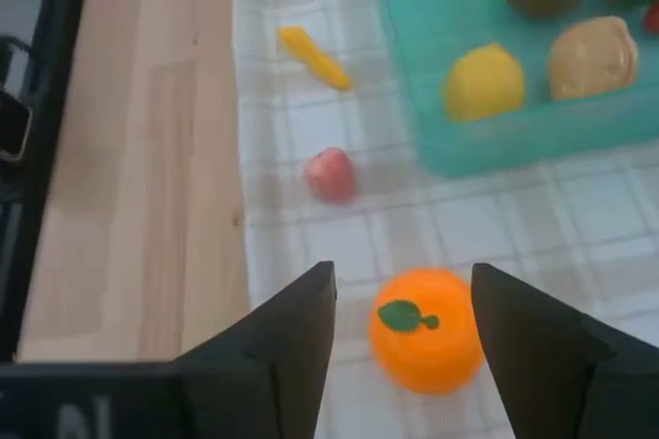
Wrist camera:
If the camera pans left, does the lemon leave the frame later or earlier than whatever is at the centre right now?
Earlier.
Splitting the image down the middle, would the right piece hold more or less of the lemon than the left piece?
More.
